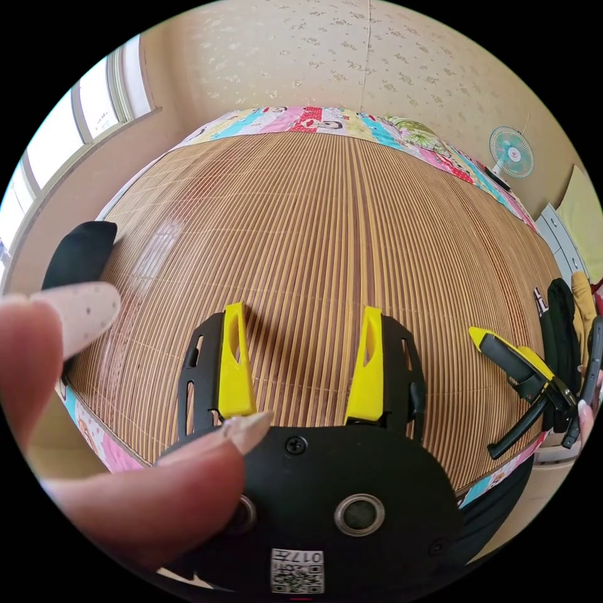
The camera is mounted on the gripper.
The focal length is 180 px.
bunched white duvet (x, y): Not in this picture
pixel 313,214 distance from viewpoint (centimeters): 25
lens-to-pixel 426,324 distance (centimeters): 18
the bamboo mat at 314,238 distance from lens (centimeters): 23
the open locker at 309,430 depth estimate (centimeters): No open locker in view
